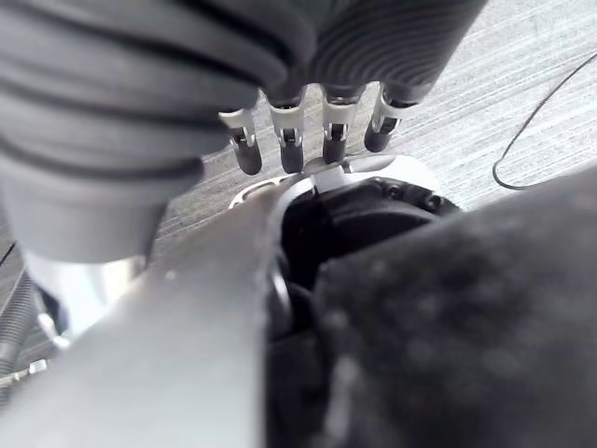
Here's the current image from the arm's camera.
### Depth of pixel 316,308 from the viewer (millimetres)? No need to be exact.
49

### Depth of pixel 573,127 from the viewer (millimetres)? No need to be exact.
618

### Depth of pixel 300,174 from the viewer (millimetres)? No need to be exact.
101

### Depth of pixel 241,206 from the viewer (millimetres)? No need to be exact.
83

